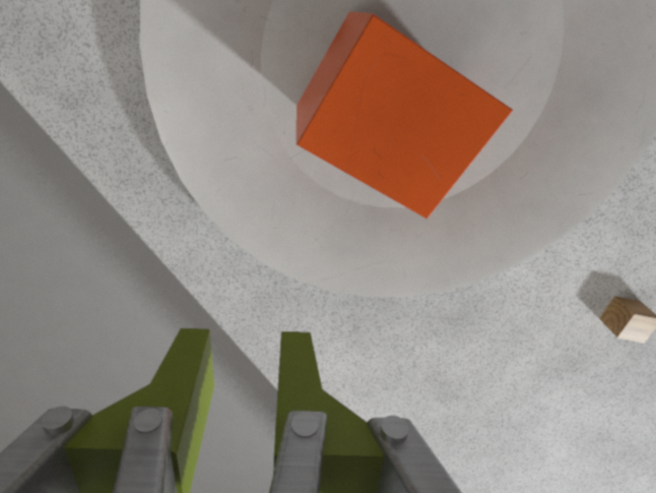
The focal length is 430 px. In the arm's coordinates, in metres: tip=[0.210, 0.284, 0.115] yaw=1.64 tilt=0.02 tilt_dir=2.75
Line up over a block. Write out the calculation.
Block: at (394, 114)
Where the gripper would land: (273, 171)
Gap right in the picture ≈ 0.042 m
Gap up in the picture ≈ 0.043 m
Picture right, in the arm's axes = (cos(yaw), sin(yaw)) = (cos(1.64), sin(1.64)) = (-0.069, 0.998)
Picture up, in the arm's axes = (-sin(yaw), cos(yaw)) = (-0.998, -0.069)
Move = gap right × picture right + gap up × picture up = 0.042 × (-0.069, 0.998) + 0.043 × (-0.998, -0.069) = (-0.046, 0.039) m
New position = tip + move = (0.210, 0.284) + (-0.046, 0.039) = (0.164, 0.323) m
Distance to move = √((-0.046)² + 0.039²) = 0.060 m
Lined up to begin with (within 0.02 m)? 0.060 ≥ 0.02, so no
